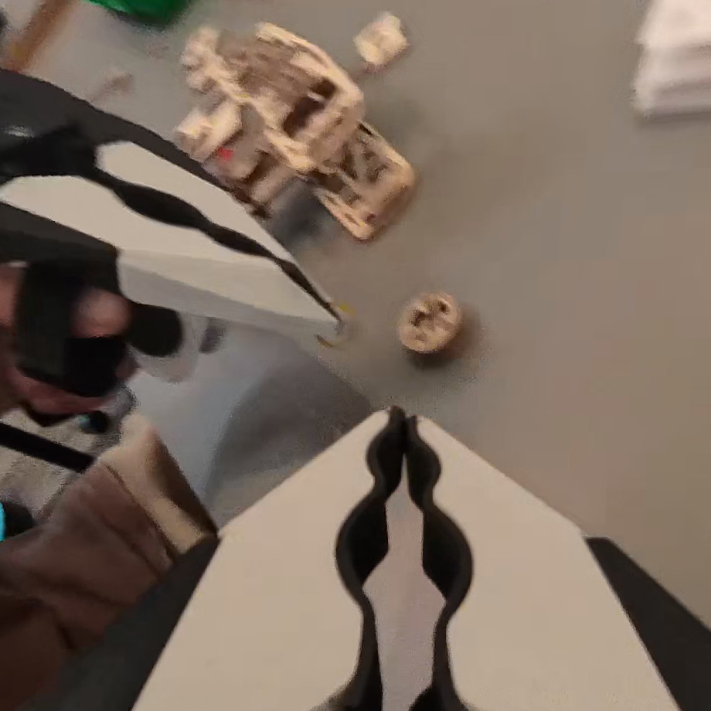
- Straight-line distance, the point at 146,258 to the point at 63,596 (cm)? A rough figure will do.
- 23 cm
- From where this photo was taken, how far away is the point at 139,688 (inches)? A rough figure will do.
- I'd say 3 in.
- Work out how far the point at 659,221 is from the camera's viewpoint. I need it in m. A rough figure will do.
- It's about 0.22 m away.
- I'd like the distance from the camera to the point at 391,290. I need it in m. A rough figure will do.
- 0.28 m.
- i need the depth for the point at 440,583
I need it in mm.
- Close to 101 mm.
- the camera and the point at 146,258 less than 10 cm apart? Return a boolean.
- False
